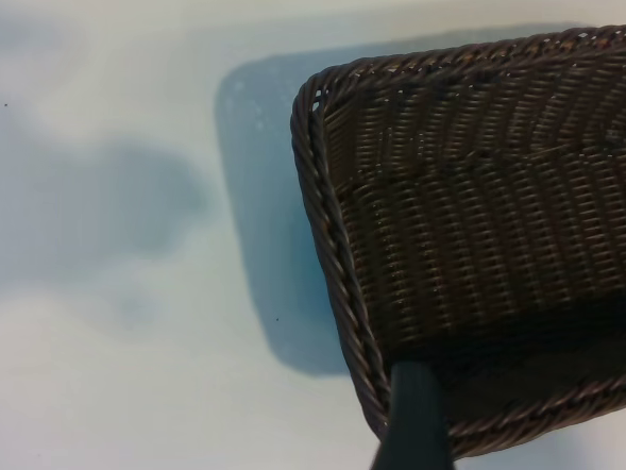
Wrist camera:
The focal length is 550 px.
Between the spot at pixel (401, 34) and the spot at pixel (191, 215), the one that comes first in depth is the spot at pixel (191, 215).
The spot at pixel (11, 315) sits 12.0 inches from the camera.
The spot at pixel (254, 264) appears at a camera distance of 13.3 inches.
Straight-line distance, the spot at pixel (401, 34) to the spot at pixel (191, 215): 7.8 inches.
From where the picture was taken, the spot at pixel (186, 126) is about 13.7 inches away.
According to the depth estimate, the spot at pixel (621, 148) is 15.2 inches from the camera.
